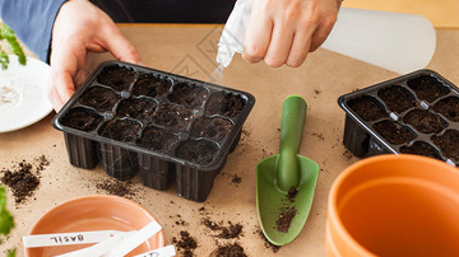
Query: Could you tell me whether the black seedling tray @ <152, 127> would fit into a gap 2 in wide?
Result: Nope.
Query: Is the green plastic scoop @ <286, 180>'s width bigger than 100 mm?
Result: Nope.
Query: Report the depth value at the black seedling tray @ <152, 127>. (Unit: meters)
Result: 0.85 m.
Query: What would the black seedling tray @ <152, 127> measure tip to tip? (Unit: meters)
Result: 0.18 m.
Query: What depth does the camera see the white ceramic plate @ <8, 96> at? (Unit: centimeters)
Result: 96 cm.
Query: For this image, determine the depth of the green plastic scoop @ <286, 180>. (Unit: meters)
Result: 0.83 m.
